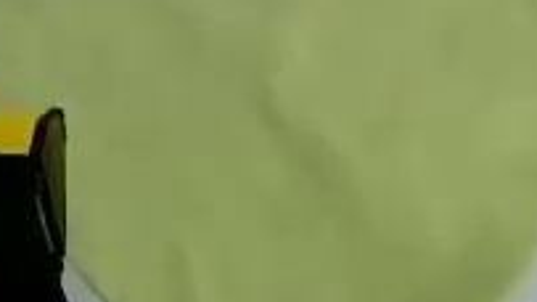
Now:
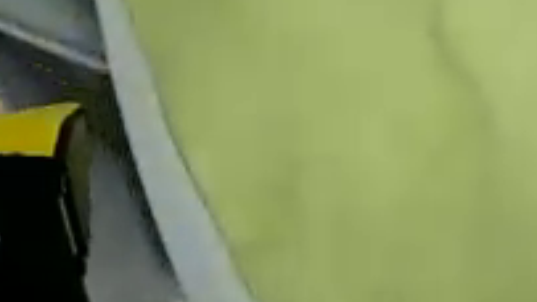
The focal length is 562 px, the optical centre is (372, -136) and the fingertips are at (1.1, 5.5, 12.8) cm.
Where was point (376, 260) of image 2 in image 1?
out of view
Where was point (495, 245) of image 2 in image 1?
[377, 275]
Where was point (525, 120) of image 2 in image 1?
[370, 158]
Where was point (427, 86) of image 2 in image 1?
[271, 153]
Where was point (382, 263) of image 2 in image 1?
out of view
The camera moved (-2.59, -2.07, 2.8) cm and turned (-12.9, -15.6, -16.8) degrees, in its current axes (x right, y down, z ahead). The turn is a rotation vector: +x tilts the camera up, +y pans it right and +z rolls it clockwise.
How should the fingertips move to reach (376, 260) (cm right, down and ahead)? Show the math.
Same point in image 1: out of view, so can't triangulate
Estimated depth ≈ 13.8 cm
Right of the camera ≈ 0.1 cm
Down from the camera ≈ 11.9 cm
From the fingertips = (right, down, depth) − fingertips = (0.1, 11.9, 13.8) − (1.1, 5.5, 12.8) = (-1.0, 6.4, 1.0) cm
Would the fingertips close on that exact spot? no
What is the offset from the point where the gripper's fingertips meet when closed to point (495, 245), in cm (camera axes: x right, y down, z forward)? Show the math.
Same point in image 1: (377, 275)
Lens distortion: significant, but it mostly cancels in the depth
Without the rotation = (377, 275) rotated by (12.9, 15.6, 16.8) degrees = (431, 117)
Disparity in y = 117 − 245 = -128 px
Pixels from centre = 117 − (-136) = 253 px
Depth = (focal length × move down − pixels from centre × move ahead) / disparity = (562 × (-2.07) − 253 × 2.8) / (-128) = (-1163.34 − 708.4) / (-128) = -1871.74 / (-128) = 14.6 cm
Right of the camera ≈ 3.9 cm
Down from the camera ≈ 12.1 cm
From the fingertips = (right, down, depth) − fingertips = (3.9, 12.1, 14.6) − (1.1, 5.5, 12.8) = (2.8, 6.6, 1.8) cm
Would the fingertips close on that exact spot? no
